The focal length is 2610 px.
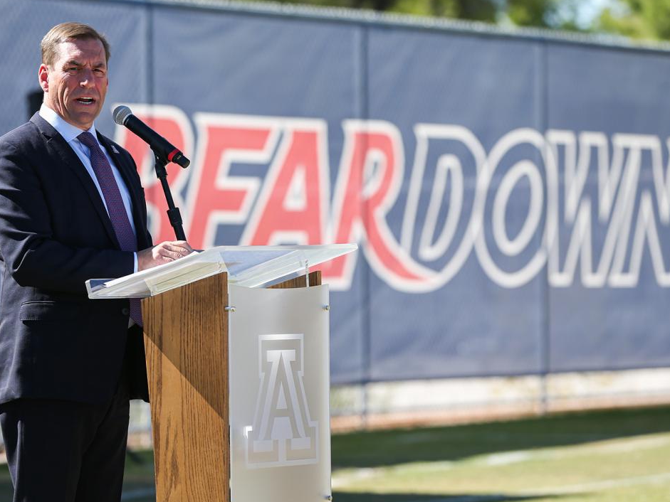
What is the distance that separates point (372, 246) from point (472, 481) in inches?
166

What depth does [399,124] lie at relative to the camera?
20.1 m

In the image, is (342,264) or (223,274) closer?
(223,274)

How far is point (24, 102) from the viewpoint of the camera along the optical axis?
55.8 ft

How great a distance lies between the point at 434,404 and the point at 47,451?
47.3 ft

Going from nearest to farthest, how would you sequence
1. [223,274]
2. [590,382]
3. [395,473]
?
[223,274], [395,473], [590,382]

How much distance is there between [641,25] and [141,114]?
3689 cm

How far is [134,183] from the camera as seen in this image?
747 cm

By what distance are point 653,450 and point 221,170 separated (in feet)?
11.9

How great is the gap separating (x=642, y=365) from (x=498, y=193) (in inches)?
92.8

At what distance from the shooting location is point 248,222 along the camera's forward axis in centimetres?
1860

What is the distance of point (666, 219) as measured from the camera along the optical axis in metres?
22.8

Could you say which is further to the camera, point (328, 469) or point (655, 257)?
point (655, 257)

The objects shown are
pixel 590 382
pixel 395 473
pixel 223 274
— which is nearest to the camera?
pixel 223 274

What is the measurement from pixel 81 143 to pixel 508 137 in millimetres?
14056

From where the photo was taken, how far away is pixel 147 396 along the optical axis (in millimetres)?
7351

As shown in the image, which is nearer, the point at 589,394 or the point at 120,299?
the point at 120,299

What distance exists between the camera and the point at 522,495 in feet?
47.7

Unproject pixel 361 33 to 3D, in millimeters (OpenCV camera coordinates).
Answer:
(202, -1670, 19972)

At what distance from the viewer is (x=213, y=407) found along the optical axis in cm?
655

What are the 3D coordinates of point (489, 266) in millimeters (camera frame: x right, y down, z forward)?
(1235, 128, 20871)

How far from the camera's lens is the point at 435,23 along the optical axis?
20.7 meters

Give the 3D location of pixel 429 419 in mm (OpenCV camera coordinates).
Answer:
(812, 1450, 22382)
